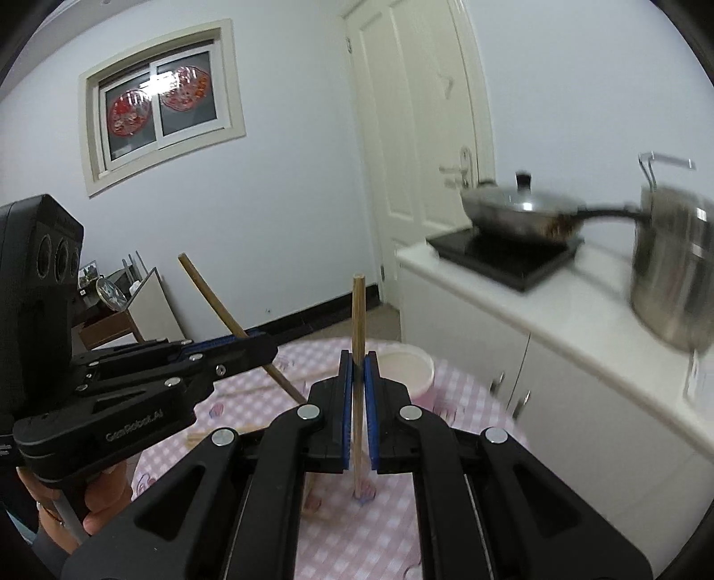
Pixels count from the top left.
> Which one is closer up, the spot at pixel column 141, row 345 or the spot at pixel column 357, row 151?
A. the spot at pixel column 357, row 151
B. the spot at pixel column 141, row 345
B.
> What's nearer the camera in this picture, the spot at pixel column 496, row 313 or the spot at pixel column 319, row 348?
A. the spot at pixel column 319, row 348
B. the spot at pixel column 496, row 313
B.
> How far is the spot at pixel column 141, row 345 located from the spot at pixel column 496, row 313?
A. 11.2 inches
B. 19.0 inches
C. 3.9 inches
D. 6.6 inches
B.
> I need the actual distance from the spot at pixel column 154, row 255 to the spot at pixel column 357, row 151, not the on-screen one.
A. 26.0 inches
B. 54.8 inches
B.
> Is it the case that the spot at pixel column 154, row 255 is closer to the camera than the spot at pixel column 541, row 208?
A. Yes
B. No
B.
